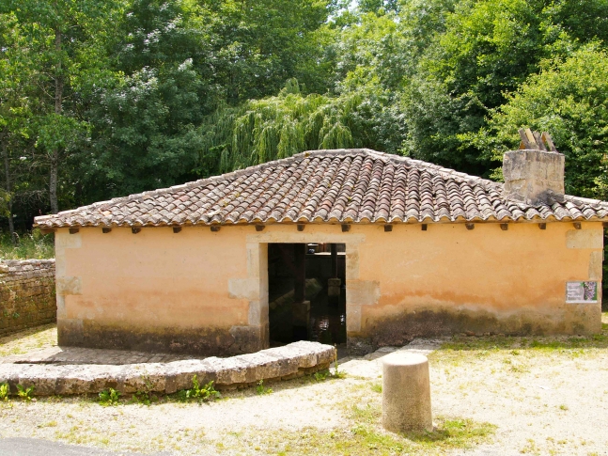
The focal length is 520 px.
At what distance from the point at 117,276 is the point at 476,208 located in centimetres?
691

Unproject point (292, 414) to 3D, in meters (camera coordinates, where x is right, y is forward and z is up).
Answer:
(-0.12, 5.53, -1.99)

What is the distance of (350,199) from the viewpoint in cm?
971

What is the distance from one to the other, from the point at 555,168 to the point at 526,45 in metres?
8.03

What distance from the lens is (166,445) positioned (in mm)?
4834

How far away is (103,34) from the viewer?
18.7m

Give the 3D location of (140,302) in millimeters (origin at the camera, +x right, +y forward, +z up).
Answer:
(-3192, 10203, -1451)

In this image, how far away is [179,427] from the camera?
5.24m

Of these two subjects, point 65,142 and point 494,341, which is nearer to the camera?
point 494,341

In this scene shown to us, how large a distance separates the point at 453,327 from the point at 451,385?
278cm

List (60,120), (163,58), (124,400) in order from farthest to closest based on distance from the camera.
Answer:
(163,58) → (60,120) → (124,400)

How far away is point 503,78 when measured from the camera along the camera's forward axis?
1610 cm

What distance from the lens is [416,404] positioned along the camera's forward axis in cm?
487

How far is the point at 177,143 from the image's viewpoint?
17.7m

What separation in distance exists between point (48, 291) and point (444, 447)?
1135cm

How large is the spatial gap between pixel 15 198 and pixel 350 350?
16.1 metres

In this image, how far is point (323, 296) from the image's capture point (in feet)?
63.0

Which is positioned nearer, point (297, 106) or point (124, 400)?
point (124, 400)

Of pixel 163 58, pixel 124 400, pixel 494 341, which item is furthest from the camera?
pixel 163 58

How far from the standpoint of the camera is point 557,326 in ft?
28.7

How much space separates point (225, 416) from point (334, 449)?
1.44 m

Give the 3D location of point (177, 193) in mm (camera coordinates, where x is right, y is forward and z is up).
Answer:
(-2735, 11244, 751)
